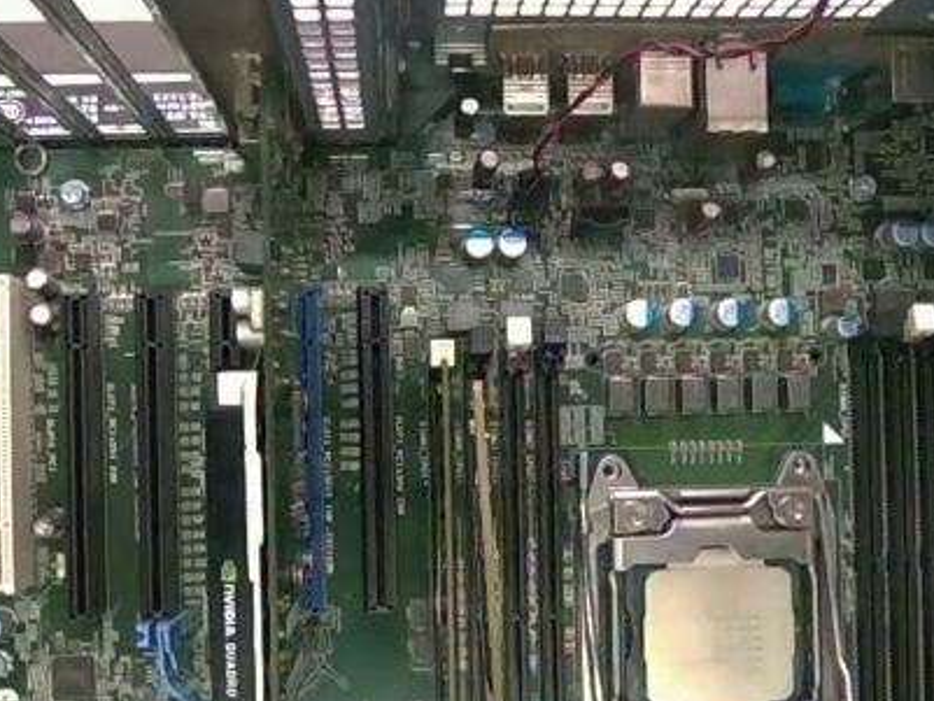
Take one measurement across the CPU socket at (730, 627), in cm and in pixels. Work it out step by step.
Real span ≈ 7.6 cm
Endpoints: (580, 629), (841, 626)
Span in the image = sqrt((841 - 580)^2 + (629 - 626)^2) = 261 px
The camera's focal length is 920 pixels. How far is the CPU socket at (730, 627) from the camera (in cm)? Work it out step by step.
Distance from the camera = focal length * real span / span in the image = 920 * 7.6 / 261 = 26.8 cm
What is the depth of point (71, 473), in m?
0.25
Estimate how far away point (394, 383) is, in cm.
26.5
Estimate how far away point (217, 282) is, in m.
0.26
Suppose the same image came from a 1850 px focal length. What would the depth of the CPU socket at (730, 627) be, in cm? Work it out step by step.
Distance from the camera = focal length * real span / span in the image = 1850 * 7.6 / 261 = 53.9 cm
